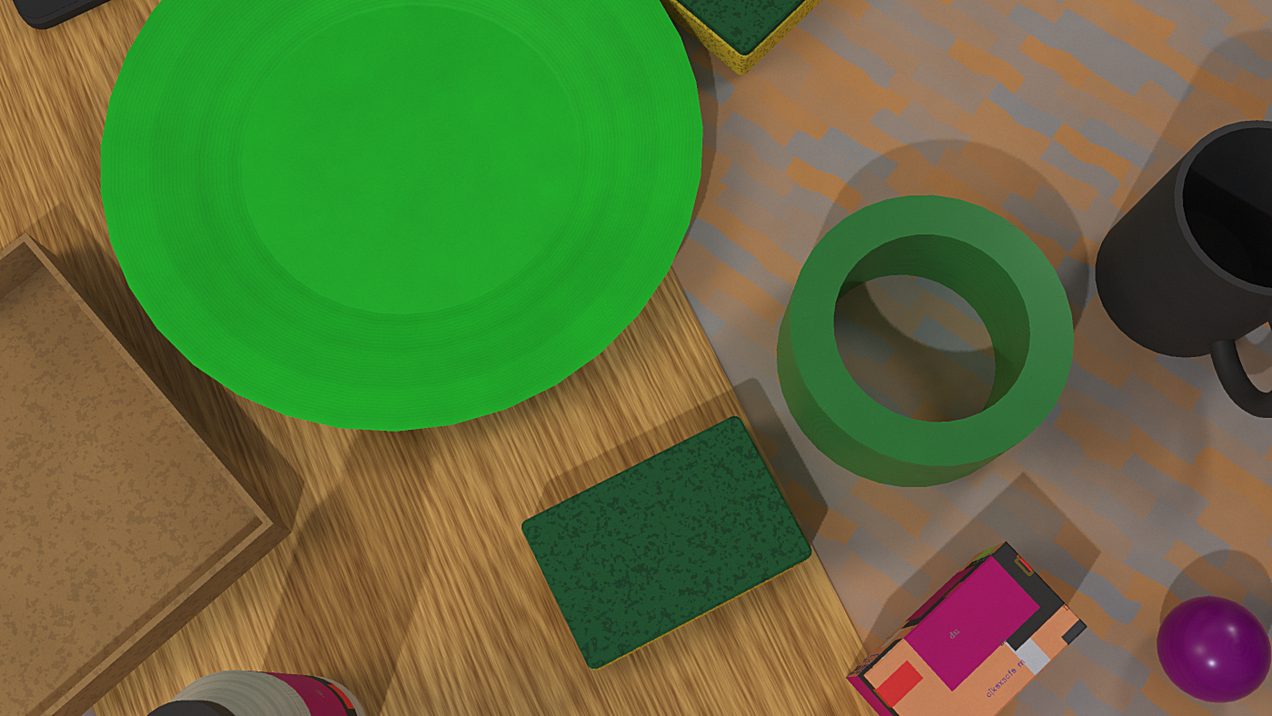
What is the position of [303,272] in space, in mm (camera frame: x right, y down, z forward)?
(-142, -37, 528)

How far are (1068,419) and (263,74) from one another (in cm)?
38.2

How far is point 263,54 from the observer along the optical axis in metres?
0.553

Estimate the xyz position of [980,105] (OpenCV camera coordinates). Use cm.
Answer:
(15.5, -11.3, 55.4)

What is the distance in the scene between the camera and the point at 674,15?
56.0 centimetres

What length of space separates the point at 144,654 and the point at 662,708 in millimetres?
204

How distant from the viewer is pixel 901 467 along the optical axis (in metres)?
0.473

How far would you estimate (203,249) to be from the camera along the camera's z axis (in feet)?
1.716

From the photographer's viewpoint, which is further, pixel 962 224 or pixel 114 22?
pixel 114 22

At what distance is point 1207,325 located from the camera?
0.483 m

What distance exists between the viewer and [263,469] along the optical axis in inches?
20.04

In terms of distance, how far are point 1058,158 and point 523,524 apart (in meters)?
0.286

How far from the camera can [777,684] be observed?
0.486m

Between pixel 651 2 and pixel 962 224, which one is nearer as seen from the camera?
pixel 962 224

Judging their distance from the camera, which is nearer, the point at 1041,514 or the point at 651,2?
the point at 1041,514

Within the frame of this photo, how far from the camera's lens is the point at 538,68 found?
1.817 ft

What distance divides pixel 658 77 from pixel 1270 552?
0.322 meters
